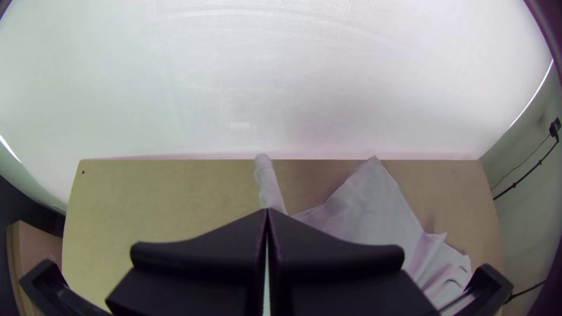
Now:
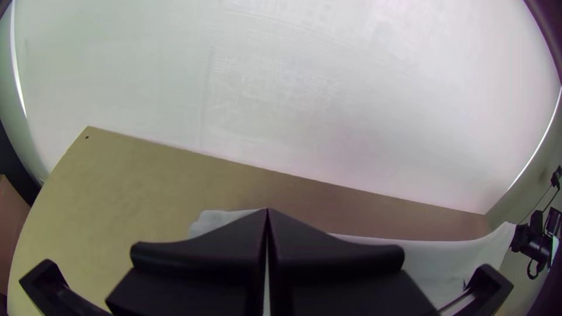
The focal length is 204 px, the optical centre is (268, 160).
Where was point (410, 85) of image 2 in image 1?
[370, 59]
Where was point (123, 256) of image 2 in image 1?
hidden
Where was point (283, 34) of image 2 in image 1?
[218, 45]
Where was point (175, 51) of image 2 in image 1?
[128, 85]
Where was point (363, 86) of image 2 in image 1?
[315, 71]
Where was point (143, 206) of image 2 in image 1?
[146, 221]
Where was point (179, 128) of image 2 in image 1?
[156, 142]
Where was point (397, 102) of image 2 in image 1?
[357, 78]
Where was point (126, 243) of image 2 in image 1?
hidden
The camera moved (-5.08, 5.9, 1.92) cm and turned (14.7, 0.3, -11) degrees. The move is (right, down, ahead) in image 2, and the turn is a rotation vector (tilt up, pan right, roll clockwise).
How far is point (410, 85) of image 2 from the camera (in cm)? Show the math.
Same point in image 1: (370, 59)
Lens distortion: too large to triangulate
Depth: about 21.4 cm
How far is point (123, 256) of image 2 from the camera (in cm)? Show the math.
Same point in image 1: hidden, so can't triangulate
Depth: about 15.3 cm
